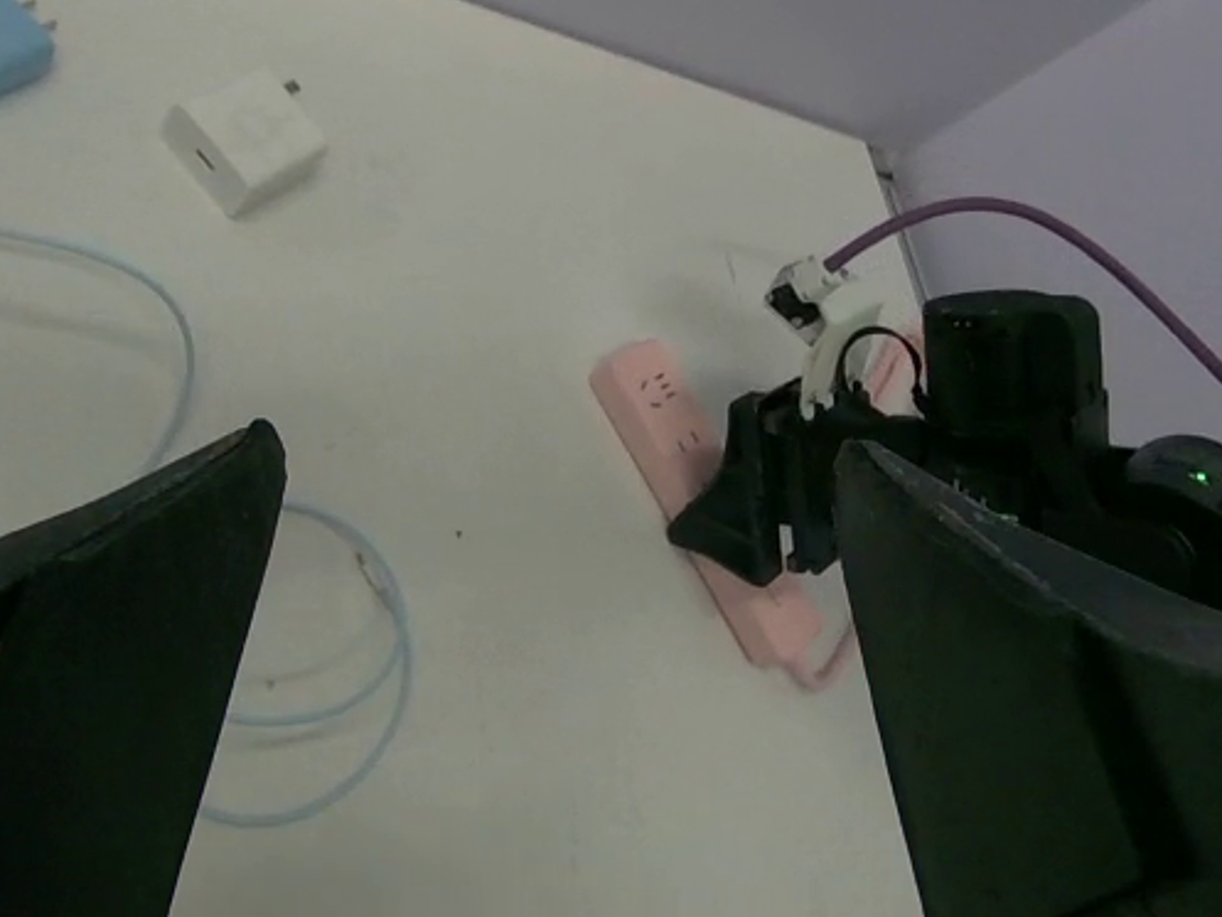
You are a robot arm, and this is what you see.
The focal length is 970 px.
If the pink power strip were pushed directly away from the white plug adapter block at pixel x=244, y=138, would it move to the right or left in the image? right
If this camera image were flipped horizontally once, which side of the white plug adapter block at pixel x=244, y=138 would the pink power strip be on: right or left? left
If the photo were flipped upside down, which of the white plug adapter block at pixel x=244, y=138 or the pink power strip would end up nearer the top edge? the pink power strip
